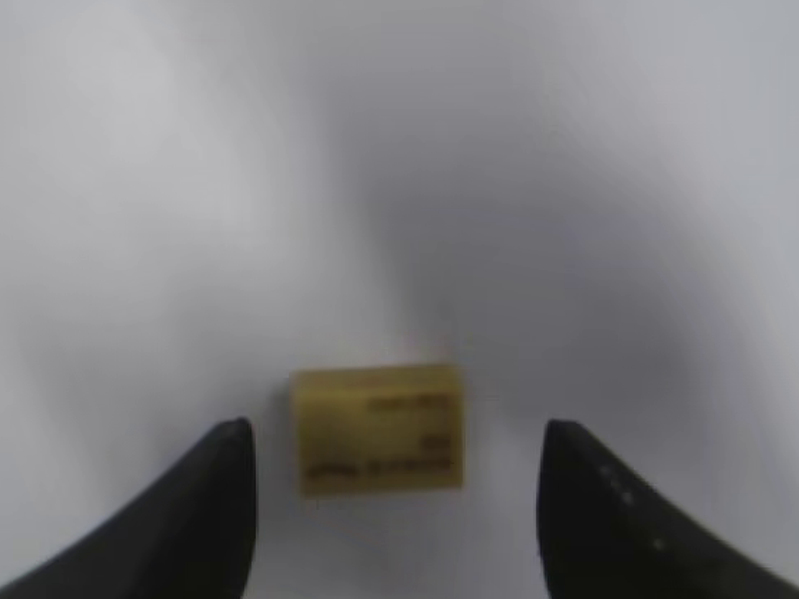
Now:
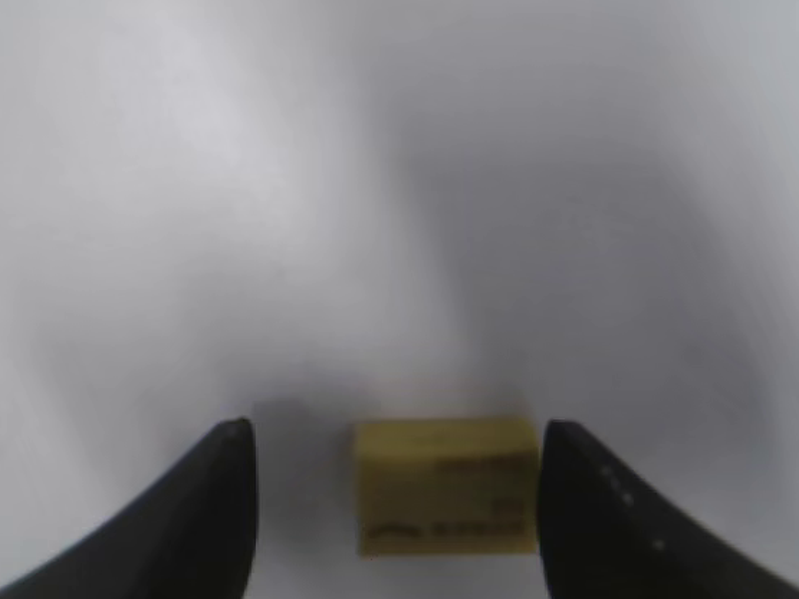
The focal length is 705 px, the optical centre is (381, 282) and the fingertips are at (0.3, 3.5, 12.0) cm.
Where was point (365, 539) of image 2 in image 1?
[306, 480]
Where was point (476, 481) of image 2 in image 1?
[406, 422]
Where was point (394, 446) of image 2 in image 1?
[330, 391]
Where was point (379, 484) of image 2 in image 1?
[318, 430]
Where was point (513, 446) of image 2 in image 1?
[440, 389]
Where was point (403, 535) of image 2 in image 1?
[340, 474]
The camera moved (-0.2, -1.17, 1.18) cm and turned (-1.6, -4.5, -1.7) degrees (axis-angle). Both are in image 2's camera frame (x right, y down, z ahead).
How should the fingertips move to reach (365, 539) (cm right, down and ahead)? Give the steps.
Same point in image 1: (306, 480)
Lens distortion: small
Without the rotation = (306, 480) rotated by (1.6, 4.5, 1.7) degrees = (357, 456)
Shift in y = 456 - 539 = -83 px
Pixels from centre = 456 - 282 = 174 px
Depth = (focal length * move down - pixels from centre * move ahead) / shift = (705 * (-1.17) - 174 * 1.18) / (-83) = (-824.85 - 205.32) / (-83) = -1030.17 / (-83) = 12.4 cm
Right of the camera = (x - centre x) * depth / focal length = (365 - 381) * 12.4 / 705 = -0.3 cm
Down from the camera = (y - centre y) * depth / focal length = (539 - 282) * 12.4 / 705 = 4.5 cm
From the fingertips = (right, down, depth) - fingertips = (-0.3, 4.5, 12.4) - (0.3, 3.5, 12.0) = (-0.6, 1.0, 0.4) cm
Would closing now pinch that exact spot? maybe
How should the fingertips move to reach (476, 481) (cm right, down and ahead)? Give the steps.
Same point in image 1: (406, 422)
Lens distortion: small
Without the rotation = (406, 422) rotated by (1.6, 4.5, 1.7) degrees = (458, 404)
Shift in y = 404 - 481 = -77 px
Pixels from centre = 404 - 282 = 122 px
Depth = (focal length * move down - pixels from centre * move ahead) / shift = (705 * (-1.17) - 122 * 1.18) / (-77) = (-824.85 - 143.96) / (-77) = -968.81 / (-77) = 12.6 cm
Right of the camera = (x - centre x) * depth / focal length = (476 - 381) * 12.6 / 705 = 1.7 cm
Down from the camera = (y - centre y) * depth / focal length = (481 - 282) * 12.6 / 705 = 3.6 cm
From the fingertips = (right, down, depth) - fingertips = (1.7, 3.6, 12.6) - (0.3, 3.5, 12.0) = (1.4, 0.1, 0.6) cm
Would closing now pinch that exact spot? maybe
